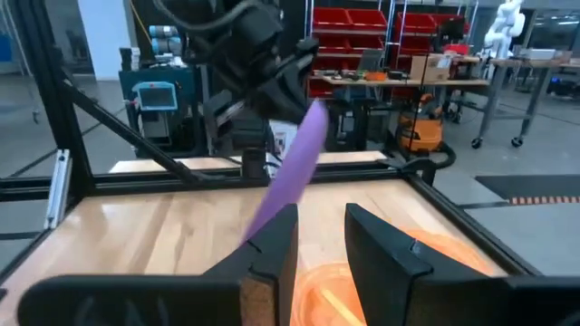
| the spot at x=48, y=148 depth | 267 cm |
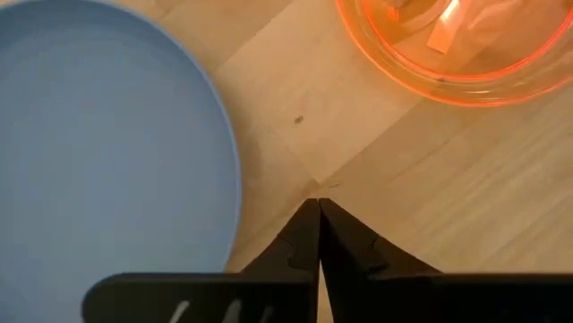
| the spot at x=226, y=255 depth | 18 cm |
